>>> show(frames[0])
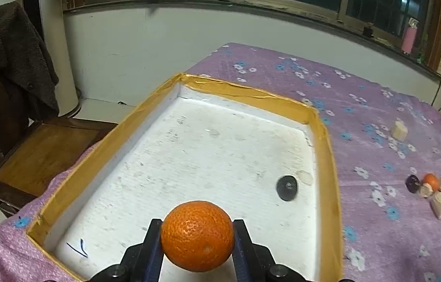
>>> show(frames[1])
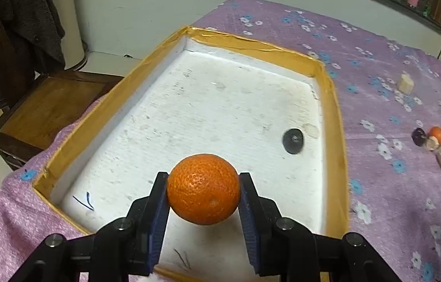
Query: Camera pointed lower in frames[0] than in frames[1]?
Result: No.
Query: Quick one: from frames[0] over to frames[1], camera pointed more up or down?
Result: Down.
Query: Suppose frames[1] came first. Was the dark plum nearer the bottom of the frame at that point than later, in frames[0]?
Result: No.
